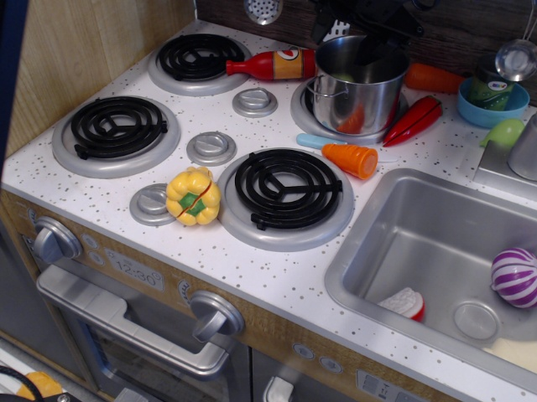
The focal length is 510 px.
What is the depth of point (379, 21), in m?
0.434
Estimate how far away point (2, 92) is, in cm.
14.0
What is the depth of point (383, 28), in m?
0.458
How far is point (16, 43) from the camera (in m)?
0.137
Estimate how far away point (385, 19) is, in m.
0.430
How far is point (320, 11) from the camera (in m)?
0.449
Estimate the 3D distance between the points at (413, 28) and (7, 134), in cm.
38.4
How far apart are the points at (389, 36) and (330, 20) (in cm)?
5.5
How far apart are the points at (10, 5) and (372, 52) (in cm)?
38.7
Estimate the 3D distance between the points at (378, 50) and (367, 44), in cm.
2.7
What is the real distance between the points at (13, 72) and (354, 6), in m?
0.348
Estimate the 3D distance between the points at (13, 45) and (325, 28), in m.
0.363
